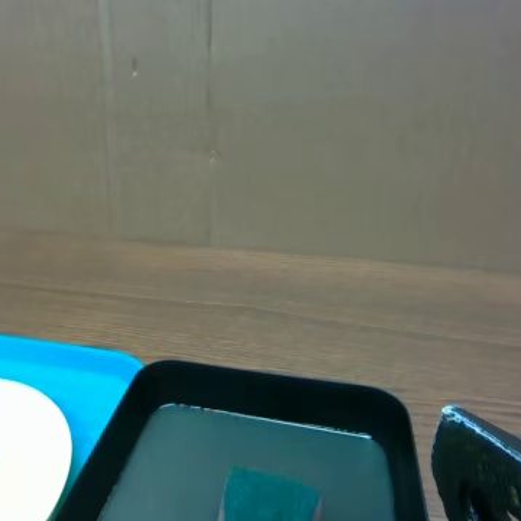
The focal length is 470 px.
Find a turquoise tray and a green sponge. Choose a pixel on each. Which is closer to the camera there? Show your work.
Turquoise tray: at (83, 375), depth ≈ 40.2 cm
Green sponge: at (262, 497), depth ≈ 26.0 cm
Compare the depths: 26.0 < 40.2
Closer: green sponge
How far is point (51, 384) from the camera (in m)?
0.393
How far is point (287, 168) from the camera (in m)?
0.591
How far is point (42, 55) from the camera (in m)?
0.614
